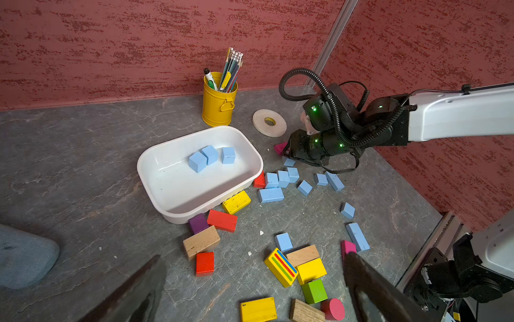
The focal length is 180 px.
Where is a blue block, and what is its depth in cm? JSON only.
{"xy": [352, 227], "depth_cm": 45.2}
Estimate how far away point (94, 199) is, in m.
0.343
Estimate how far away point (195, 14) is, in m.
0.465
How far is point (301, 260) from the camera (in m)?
0.370
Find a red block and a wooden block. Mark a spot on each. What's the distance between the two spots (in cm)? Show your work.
Red block: at (223, 220), depth: about 37.3 cm
Wooden block: at (202, 242), depth: about 32.5 cm
Difference in the image plane: about 3.7 cm
Depth difference = 37.3 - 32.5 = 4.8 cm
Distance = sqrt(difference in the image plane^2 + depth difference^2) = sqrt(3.7^2 + 4.8^2) = 6.1 cm
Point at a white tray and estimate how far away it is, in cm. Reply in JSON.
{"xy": [184, 192], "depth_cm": 39.7}
